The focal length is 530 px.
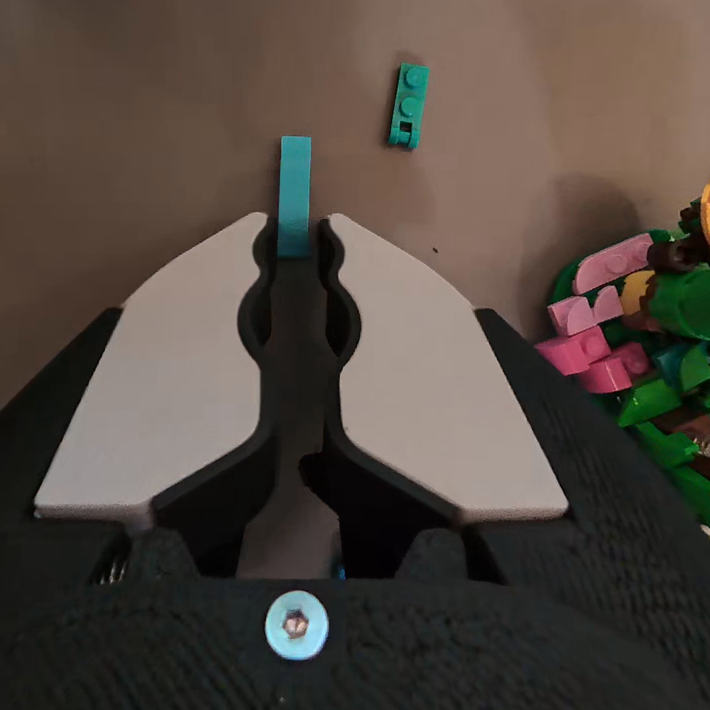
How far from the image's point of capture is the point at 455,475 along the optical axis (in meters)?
0.07

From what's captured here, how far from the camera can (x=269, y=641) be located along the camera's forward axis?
0.179ft

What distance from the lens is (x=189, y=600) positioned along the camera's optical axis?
0.06m

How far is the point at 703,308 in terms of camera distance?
120 mm

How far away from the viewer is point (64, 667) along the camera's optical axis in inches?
2.01

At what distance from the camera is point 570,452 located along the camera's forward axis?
0.08m

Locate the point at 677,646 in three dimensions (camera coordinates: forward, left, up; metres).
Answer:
(0.062, -0.030, -0.026)

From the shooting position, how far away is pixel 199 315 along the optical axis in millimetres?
92

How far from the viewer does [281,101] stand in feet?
0.45

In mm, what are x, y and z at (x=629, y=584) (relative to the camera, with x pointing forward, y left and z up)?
(66, -28, -22)

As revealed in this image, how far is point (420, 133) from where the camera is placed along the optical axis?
0.14 m
